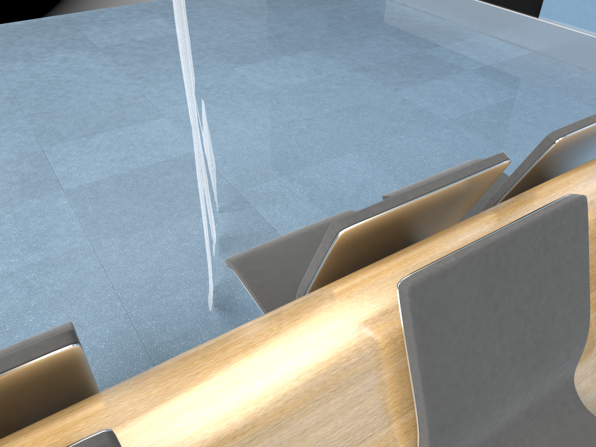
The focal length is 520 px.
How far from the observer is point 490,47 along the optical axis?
14.1 feet

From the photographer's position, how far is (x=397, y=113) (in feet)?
10.9

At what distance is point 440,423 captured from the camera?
94 cm

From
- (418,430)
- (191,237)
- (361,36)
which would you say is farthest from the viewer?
(361,36)

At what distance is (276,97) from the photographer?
3498mm

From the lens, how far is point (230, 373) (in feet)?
2.72

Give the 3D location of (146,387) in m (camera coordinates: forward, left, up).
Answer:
(0.81, 0.24, -0.26)

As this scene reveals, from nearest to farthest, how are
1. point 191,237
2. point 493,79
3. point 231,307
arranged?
point 231,307, point 191,237, point 493,79

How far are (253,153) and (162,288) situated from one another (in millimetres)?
1102

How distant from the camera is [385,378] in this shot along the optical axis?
0.94m

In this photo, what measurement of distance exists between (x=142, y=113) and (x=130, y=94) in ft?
1.08

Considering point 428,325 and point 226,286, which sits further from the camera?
point 226,286

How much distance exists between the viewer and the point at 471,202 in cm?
129

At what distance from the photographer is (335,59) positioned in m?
4.05

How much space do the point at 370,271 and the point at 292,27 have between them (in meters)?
4.09

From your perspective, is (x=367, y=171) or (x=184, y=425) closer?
(x=184, y=425)

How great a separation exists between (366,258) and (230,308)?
932 millimetres

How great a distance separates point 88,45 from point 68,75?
0.65 m

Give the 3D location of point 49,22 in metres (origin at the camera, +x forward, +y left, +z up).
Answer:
(4.73, 2.27, 1.84)

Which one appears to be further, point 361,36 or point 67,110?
point 361,36

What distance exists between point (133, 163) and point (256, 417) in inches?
89.1

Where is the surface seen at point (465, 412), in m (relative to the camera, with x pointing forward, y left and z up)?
(0.98, -0.32, -0.36)

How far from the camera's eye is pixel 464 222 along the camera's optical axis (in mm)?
1169
